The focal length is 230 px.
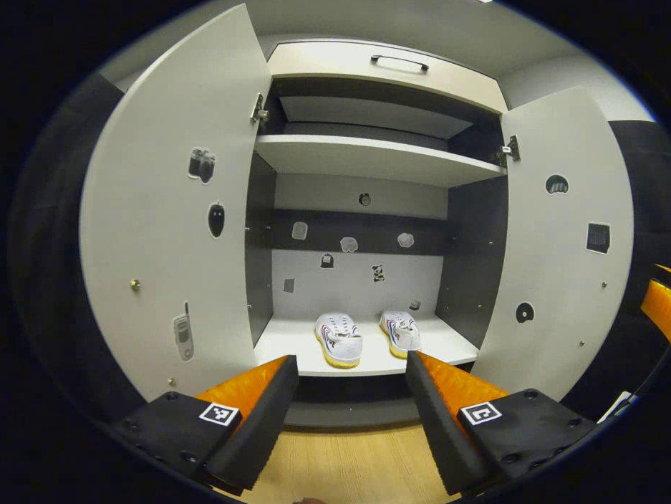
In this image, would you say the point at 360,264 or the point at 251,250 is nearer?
the point at 251,250

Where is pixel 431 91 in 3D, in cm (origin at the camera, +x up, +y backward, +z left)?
(34.9, -30.4, -17.4)

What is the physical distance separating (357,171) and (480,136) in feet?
1.074

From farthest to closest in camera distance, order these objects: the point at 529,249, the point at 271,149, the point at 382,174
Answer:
the point at 382,174, the point at 271,149, the point at 529,249

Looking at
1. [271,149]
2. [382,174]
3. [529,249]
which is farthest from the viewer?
[382,174]

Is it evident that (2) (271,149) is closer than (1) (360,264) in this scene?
Yes

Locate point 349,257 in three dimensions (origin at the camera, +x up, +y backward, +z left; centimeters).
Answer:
(-1.8, -62.8, -3.9)

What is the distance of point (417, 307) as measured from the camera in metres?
0.651

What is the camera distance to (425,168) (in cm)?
42.6

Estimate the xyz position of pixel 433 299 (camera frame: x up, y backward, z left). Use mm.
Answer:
(-167, -647, -301)

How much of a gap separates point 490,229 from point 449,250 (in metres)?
0.189

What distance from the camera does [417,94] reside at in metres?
0.323

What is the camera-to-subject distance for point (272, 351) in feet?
1.396

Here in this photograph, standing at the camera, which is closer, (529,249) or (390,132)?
(529,249)

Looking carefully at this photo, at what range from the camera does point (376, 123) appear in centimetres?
52.7

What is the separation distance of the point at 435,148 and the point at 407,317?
1.800ft

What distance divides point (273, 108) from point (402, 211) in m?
0.447

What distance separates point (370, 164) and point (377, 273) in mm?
339

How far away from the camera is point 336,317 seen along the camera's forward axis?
0.540 metres

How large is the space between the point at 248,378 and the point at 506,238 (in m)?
0.466

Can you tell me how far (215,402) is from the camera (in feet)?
0.254

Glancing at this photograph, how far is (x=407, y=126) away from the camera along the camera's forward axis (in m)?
0.514

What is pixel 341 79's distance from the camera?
0.310 m
